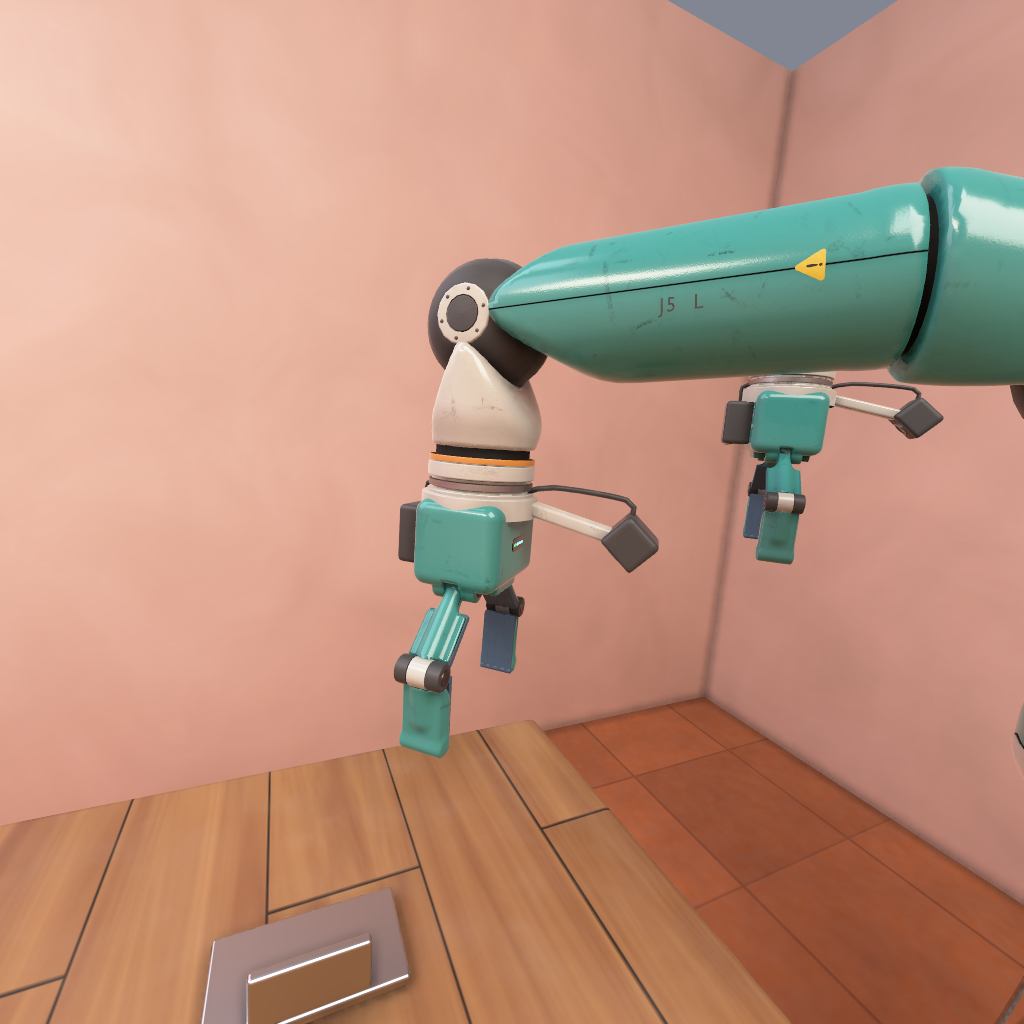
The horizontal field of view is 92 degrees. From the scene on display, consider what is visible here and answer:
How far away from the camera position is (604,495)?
10.88 inches

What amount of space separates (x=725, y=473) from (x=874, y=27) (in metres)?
1.374

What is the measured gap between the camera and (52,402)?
1032 millimetres

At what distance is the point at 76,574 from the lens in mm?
1097

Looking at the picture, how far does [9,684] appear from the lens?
108.0cm

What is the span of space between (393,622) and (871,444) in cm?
149.8

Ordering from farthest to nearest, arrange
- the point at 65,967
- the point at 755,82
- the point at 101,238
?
1. the point at 755,82
2. the point at 101,238
3. the point at 65,967

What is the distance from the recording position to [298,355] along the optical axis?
1209 millimetres

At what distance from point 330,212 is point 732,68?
1.406 metres

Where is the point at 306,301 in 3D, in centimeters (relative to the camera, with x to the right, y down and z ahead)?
(-49.6, -50.8, 119.7)

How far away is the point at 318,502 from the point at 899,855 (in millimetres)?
1766

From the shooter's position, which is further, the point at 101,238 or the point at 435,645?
the point at 101,238

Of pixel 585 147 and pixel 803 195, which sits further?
pixel 803 195

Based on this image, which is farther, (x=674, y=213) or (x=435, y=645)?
(x=674, y=213)

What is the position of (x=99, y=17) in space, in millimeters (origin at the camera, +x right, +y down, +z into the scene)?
(-803, -963, 966)

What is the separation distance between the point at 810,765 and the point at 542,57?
226.9cm

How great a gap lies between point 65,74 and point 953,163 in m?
2.041

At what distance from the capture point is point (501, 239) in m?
1.371

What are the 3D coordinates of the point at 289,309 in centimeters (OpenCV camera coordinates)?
(-53.2, -48.4, 118.4)

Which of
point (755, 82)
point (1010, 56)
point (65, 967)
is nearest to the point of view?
point (65, 967)

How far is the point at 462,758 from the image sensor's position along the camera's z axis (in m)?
0.435

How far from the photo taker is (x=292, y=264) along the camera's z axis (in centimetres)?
117.1

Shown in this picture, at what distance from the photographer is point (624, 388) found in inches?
63.98
